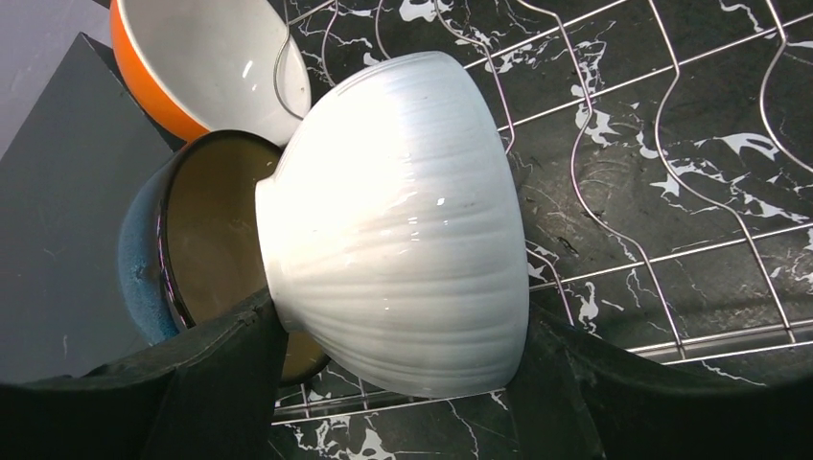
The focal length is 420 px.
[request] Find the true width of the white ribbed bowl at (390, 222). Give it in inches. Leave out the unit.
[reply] 2.7
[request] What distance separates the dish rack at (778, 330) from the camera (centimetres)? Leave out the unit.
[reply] 19.7
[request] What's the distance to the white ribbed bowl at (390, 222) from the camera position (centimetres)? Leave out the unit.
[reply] 9.5
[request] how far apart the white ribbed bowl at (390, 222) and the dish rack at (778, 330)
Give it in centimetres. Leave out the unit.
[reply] 21.6
